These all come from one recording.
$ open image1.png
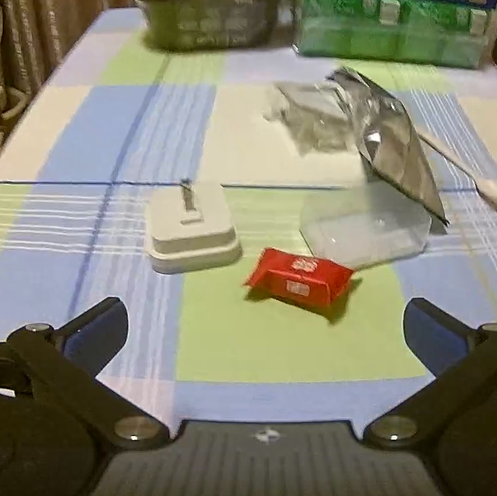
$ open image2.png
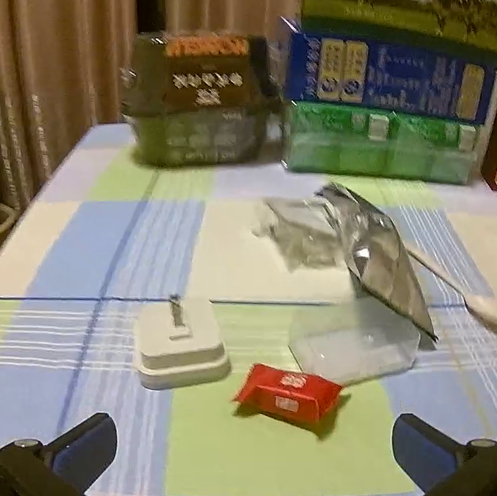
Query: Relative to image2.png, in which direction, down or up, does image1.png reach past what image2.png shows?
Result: down
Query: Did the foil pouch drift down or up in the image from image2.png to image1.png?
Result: up
